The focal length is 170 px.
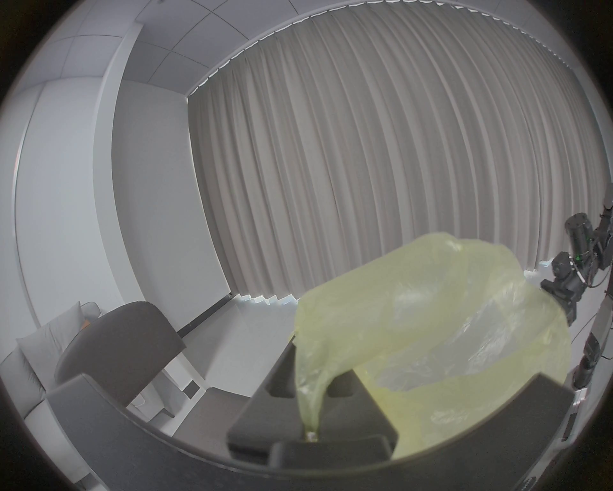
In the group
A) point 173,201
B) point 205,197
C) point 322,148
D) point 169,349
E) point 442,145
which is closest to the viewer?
point 169,349

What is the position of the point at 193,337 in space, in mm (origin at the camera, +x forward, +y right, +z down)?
(1334, -1136, 914)

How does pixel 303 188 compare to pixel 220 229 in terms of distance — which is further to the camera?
pixel 220 229

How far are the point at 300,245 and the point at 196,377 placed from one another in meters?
1.229

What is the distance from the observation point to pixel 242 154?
56.36 inches

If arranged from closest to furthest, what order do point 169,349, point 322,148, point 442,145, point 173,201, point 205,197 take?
point 169,349 < point 442,145 < point 322,148 < point 173,201 < point 205,197

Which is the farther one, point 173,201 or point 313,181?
point 173,201

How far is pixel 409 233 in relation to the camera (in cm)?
112.0

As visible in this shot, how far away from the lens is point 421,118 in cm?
84.7

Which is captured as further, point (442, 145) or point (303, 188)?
point (303, 188)

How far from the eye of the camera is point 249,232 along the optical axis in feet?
5.373

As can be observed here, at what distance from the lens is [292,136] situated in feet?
4.135

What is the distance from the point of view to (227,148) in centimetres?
146.6

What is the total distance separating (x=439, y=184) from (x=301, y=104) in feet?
4.121

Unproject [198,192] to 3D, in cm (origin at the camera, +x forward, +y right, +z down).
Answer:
(176.0, -133.7, -67.0)

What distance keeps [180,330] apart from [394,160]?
2447 mm

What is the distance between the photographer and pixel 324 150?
3.991 ft

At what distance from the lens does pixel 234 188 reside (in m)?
1.555

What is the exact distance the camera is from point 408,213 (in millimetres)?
1089

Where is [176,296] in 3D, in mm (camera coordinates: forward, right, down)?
(1365, -1313, 498)

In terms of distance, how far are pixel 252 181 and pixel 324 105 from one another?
926 mm

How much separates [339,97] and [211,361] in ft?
7.487

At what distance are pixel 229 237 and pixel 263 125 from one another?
123.0 centimetres
